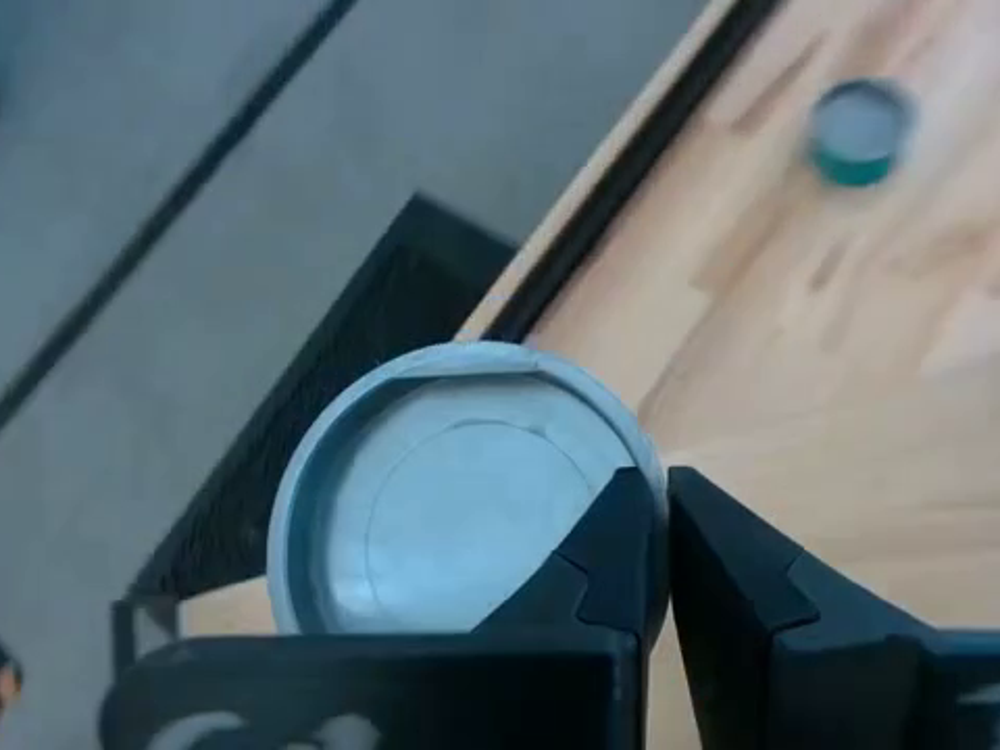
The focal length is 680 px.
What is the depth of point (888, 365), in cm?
42.6
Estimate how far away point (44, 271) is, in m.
1.833
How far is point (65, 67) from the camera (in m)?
2.046
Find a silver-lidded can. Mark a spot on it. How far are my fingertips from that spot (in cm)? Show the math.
Where the fingertips would meet: at (656, 499), depth ≈ 11.0 cm
Silver-lidded can: at (459, 457), depth ≈ 11.6 cm
Forward = object depth - fingertip depth = 11.6 - 11.0 = 0.6 cm
Right of the fingertips ≈ -3.3 cm
Down from the fingertips ≈ -0.6 cm
Distance = √(forward² + right² + down²) = √(0.6² + (-3.3)² + (-0.6)²) = 3.4 cm
